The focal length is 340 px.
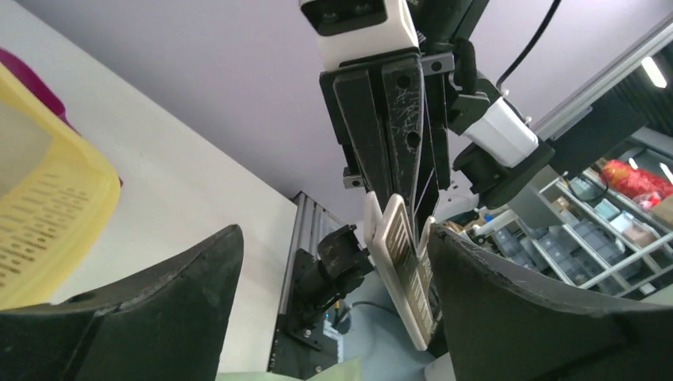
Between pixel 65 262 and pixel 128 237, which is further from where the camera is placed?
pixel 128 237

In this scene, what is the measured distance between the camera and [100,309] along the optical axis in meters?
0.061

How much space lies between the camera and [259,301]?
51.8 cm

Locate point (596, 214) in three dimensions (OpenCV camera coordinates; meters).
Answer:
(2.731, 0.241, 3.573)

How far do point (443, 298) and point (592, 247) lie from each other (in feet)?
14.277

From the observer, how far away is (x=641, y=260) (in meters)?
3.305

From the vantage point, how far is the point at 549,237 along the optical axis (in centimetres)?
384.0

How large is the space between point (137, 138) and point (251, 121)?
0.255 m

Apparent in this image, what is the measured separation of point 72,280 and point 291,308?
0.292 metres

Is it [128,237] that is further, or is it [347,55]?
[128,237]

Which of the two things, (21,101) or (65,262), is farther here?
(21,101)

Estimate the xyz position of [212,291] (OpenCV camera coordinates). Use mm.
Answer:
(-41, 33, 112)

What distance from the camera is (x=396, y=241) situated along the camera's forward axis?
11.4 cm

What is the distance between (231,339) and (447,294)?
39.4cm

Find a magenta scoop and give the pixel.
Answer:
(23, 75)

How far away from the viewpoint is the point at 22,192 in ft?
0.979

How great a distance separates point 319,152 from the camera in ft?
2.677

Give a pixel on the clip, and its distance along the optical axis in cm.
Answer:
(404,271), 12.5 cm

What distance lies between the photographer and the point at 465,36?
10.69 inches
